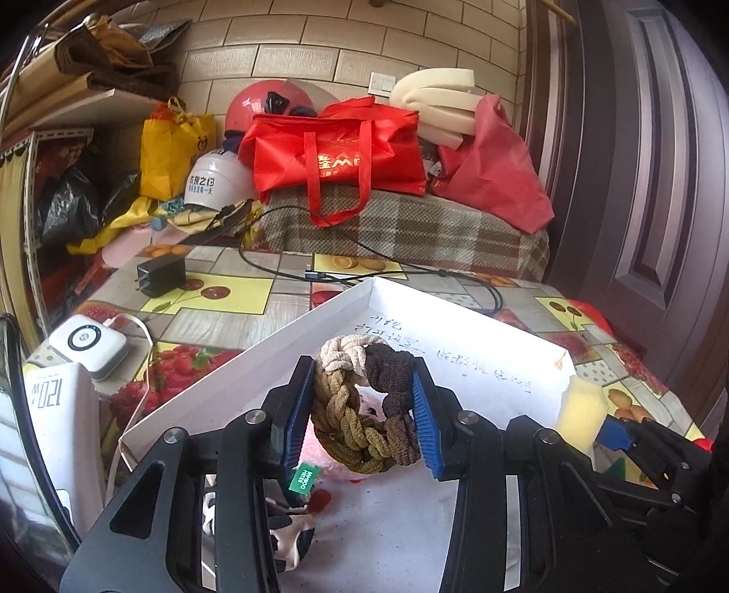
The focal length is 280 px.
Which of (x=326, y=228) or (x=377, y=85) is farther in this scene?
(x=377, y=85)

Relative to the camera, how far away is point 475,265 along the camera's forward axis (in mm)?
626

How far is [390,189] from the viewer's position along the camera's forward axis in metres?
0.58

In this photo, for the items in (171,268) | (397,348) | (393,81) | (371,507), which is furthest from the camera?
(393,81)

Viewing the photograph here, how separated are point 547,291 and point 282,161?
2.057ft

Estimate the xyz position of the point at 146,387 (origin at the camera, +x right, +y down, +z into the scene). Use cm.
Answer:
(-17.1, 7.1, 16.8)

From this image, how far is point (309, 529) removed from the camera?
0.09 meters

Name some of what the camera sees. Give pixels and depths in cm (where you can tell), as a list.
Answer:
- fruit-print cloth [218,292]: 32.6 cm
- black charger [162,276]: 28.7 cm
- cable [364,274]
- black-and-white patterned cloth [291,534]: 8.7 cm
- white power bank [89,344]
- white tray [479,337]: 28.1 cm

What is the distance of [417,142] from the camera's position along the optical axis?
22.30 inches

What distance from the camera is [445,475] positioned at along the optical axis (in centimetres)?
6.2

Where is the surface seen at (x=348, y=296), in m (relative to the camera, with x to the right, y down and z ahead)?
(-0.012, -0.002, 0.284)

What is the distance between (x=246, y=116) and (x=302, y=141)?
0.20 meters

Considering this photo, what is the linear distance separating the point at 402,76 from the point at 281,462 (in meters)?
1.02

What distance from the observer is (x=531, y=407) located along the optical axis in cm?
21.6

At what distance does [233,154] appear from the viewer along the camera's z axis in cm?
57.8

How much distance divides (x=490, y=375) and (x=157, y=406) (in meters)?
0.30

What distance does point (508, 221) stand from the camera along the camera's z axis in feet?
1.91

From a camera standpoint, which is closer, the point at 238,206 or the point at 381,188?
the point at 381,188
